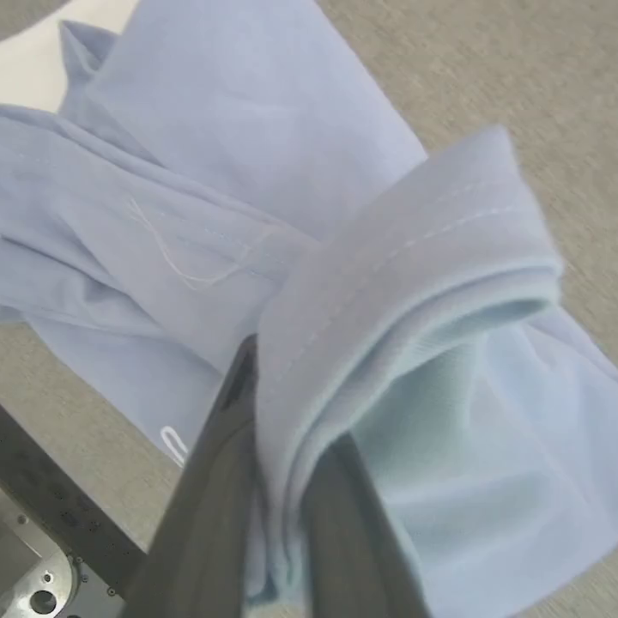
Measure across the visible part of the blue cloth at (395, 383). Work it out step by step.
Physical span ≈ 28.5 cm
Edge pixels: (64, 50), (581, 570)
Span in pixels = √((581 - 64)² + (570 - 50)²) = 733 px
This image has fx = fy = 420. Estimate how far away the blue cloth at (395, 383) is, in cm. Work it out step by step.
Depth = focal length · physical span / span in pixels = 420 · 28.5 / 733 = 16.3 cm
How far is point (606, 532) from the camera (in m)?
0.155
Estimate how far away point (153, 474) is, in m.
0.179
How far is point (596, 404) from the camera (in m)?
0.153
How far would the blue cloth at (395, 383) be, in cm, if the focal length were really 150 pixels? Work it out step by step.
Depth = focal length · physical span / span in pixels = 150 · 28.5 / 733 = 5.8 cm
